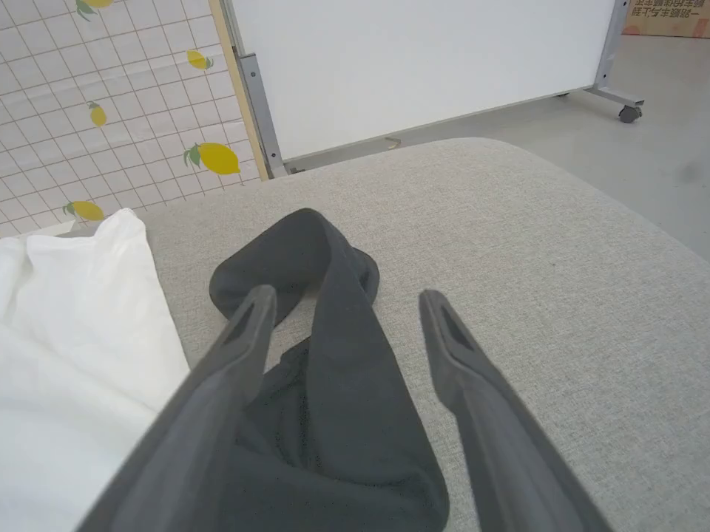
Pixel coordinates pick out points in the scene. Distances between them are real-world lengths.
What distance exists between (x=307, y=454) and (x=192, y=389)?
137 millimetres

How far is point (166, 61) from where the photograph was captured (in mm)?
703

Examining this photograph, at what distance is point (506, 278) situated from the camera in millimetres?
278

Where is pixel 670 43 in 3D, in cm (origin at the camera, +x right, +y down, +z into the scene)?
(146.0, -102.9, 168.8)

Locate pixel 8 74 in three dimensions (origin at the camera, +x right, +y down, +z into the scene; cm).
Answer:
(-66.0, -36.7, 62.8)

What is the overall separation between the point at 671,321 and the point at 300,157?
1023 millimetres

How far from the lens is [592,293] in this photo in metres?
0.265

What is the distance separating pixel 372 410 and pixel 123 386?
0.499 ft

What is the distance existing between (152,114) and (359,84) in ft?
1.849

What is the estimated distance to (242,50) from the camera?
87.3cm

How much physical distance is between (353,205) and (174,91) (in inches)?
24.41

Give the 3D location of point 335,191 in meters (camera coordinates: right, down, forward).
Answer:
(-0.021, -0.079, 0.386)

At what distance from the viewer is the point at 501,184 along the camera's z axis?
37.6 centimetres

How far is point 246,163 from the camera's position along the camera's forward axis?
0.887 m

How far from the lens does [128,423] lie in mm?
194

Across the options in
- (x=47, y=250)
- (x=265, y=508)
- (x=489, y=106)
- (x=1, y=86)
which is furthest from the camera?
(x=489, y=106)

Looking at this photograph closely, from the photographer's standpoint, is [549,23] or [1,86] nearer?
[1,86]

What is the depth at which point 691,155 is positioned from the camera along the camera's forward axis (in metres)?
1.037

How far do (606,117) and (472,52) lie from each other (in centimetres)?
53.8

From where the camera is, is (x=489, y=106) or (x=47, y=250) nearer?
(x=47, y=250)

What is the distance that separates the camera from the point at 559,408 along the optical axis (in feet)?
0.683

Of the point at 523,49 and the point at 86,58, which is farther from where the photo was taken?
the point at 523,49

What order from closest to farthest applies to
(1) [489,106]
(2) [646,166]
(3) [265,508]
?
1. (3) [265,508]
2. (2) [646,166]
3. (1) [489,106]
